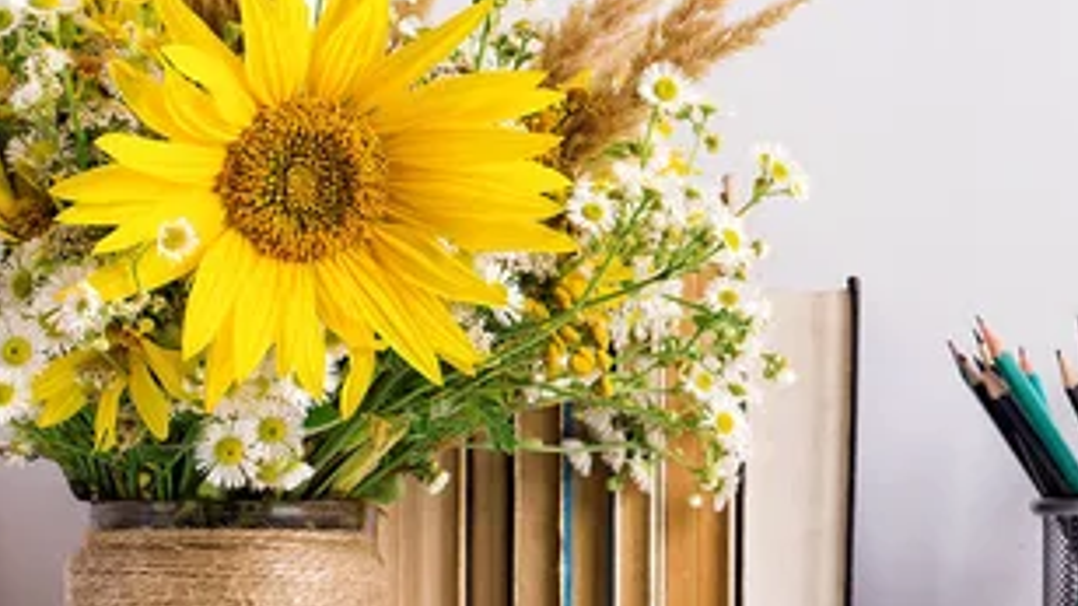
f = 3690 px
range pixel (894, 530) to pixel (1044, 159) (cm)	17
range the yellow sunflower near (320, 180) to pixel (337, 485) (cm)	14
the yellow sunflower near (320, 180) distance from lens (cm)	119
pixel (516, 334) observed depth (cm)	127
pixel (1044, 159) depth value (cm)	156
